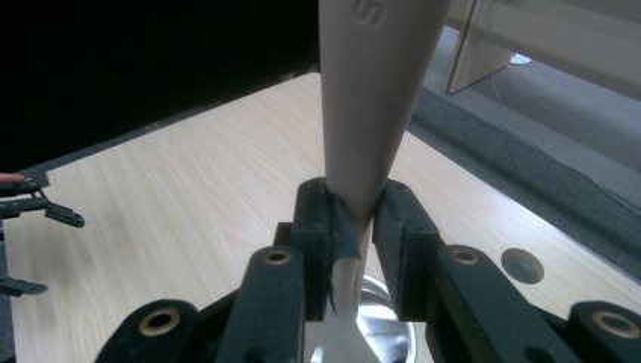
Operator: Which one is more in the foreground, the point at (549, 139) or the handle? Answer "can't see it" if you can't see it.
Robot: The handle
